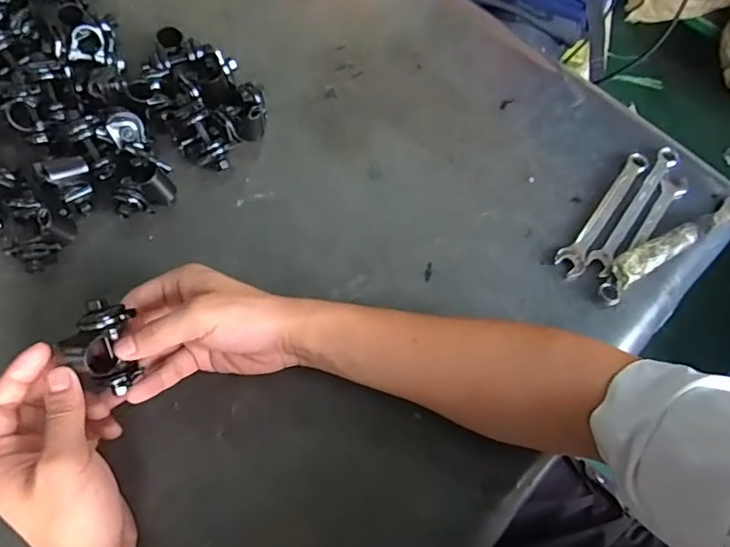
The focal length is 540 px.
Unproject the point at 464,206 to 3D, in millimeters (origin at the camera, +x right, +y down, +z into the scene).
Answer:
(94, -63, 508)

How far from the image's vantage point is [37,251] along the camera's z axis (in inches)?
17.11

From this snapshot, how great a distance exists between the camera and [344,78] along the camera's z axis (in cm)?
56.2

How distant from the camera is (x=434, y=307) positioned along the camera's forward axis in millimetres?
463

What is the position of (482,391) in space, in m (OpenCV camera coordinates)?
(0.083, 0.084, 0.381)

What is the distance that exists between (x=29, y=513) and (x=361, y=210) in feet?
1.103

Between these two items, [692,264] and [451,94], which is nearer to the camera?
[692,264]

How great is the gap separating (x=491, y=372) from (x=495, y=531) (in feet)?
0.412

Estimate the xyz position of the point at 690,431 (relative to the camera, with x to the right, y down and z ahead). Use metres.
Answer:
(0.185, 0.090, 0.306)

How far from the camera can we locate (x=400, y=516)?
388 mm

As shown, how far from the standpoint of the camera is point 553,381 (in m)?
0.368

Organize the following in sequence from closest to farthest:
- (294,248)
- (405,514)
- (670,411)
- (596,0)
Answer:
1. (670,411)
2. (405,514)
3. (294,248)
4. (596,0)

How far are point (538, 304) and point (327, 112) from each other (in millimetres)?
278

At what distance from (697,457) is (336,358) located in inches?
9.00

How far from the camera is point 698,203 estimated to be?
1.688ft

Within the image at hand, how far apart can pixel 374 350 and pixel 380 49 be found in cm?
35.2

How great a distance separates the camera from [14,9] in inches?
20.75

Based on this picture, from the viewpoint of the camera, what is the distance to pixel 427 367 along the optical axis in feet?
1.272

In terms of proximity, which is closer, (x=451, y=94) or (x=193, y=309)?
(x=193, y=309)

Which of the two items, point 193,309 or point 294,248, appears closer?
point 193,309

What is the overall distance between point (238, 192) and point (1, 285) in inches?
8.38

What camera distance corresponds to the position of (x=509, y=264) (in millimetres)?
484

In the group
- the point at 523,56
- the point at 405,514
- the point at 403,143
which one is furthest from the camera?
the point at 523,56
